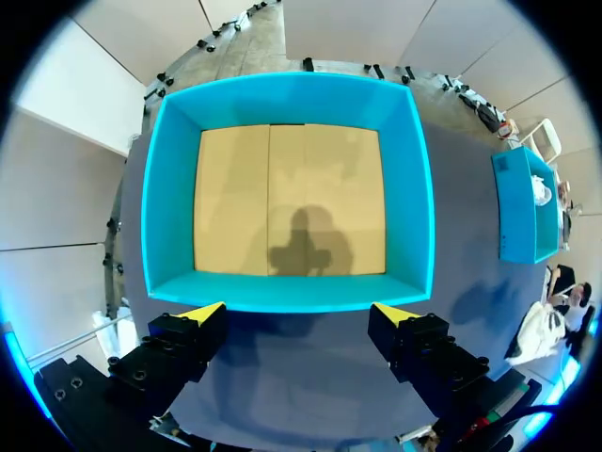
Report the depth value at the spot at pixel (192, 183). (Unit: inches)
12.9

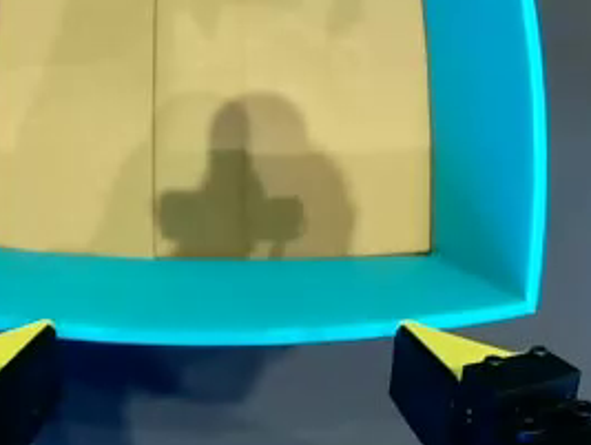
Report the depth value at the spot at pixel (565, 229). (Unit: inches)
15.5

